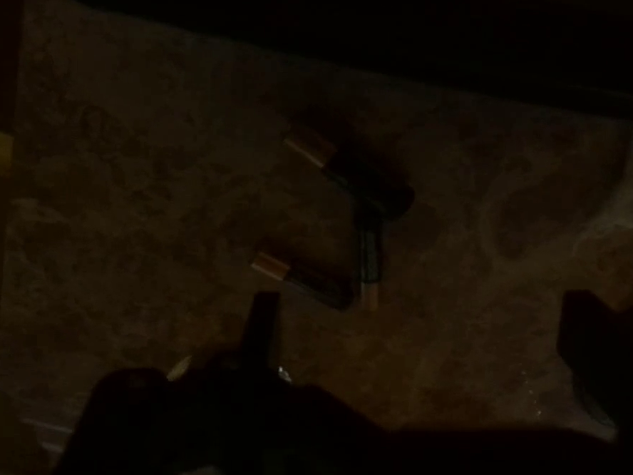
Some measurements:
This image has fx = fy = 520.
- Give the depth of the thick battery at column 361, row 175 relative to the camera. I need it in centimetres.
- 17.0 centimetres.
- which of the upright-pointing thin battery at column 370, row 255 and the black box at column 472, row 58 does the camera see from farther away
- The upright-pointing thin battery.
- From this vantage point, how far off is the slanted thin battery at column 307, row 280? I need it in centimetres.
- 20.1 centimetres.
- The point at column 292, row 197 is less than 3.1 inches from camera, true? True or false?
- False.
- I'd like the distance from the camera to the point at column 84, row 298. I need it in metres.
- 0.216 metres.
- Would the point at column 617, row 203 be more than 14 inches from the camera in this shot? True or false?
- False.
